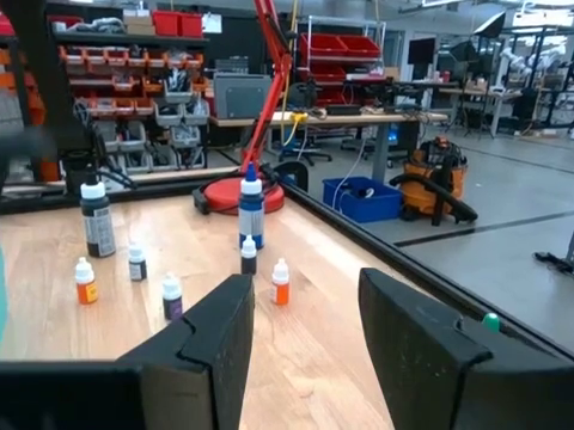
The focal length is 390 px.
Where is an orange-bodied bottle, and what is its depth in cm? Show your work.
Location: (280, 293)
Edge pixels: (280, 258), (280, 305)
Size in the image = 305 - 258 = 47 px
Actual size ≈ 5.0 cm
Distance from the camera = focal length × actual size / size in the image = 390 × 5.0 / 47 = 41.5 cm
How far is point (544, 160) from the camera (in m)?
4.762
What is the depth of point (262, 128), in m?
0.697
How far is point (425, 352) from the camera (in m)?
0.069
